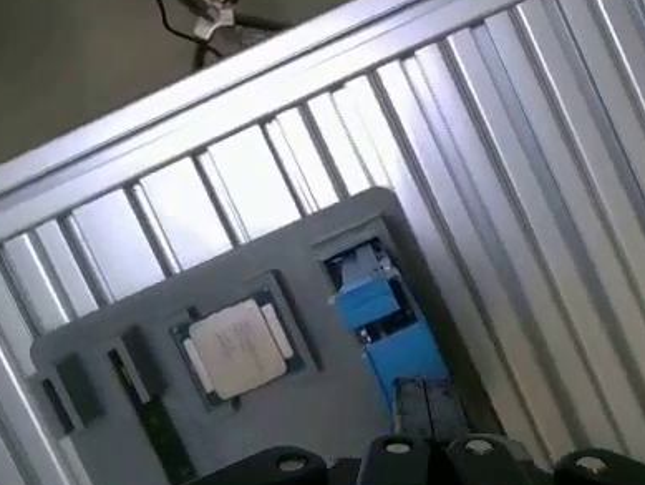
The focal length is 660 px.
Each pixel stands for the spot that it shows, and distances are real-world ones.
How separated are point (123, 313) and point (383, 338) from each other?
0.203 metres

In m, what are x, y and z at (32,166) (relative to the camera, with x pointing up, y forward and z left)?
(0.039, 0.347, 0.150)

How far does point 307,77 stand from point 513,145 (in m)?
0.112

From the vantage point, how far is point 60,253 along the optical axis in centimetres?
35.1

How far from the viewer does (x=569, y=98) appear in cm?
32.5

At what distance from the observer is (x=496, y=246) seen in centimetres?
33.7

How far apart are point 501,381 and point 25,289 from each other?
255mm

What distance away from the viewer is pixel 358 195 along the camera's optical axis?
0.335 meters

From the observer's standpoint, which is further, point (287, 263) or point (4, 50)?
point (4, 50)

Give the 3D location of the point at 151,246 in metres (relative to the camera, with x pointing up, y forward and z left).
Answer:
(-0.002, 0.348, 0.088)

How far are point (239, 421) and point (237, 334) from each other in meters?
0.052

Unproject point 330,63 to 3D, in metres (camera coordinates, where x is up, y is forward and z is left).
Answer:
(0.092, 0.333, -0.004)

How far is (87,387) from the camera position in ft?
1.138

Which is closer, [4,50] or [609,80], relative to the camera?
[609,80]

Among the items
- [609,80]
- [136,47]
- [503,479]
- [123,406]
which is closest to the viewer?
[503,479]

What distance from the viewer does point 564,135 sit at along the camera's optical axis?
328 millimetres

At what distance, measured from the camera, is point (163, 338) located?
0.345m

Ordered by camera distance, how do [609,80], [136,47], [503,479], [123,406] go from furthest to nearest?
[136,47] → [123,406] → [609,80] → [503,479]

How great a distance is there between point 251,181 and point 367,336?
0.171 m

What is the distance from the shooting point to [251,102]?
33.7cm

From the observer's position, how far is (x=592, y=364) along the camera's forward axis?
340mm

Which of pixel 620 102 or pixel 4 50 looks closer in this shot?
pixel 620 102

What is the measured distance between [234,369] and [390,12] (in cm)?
19.8
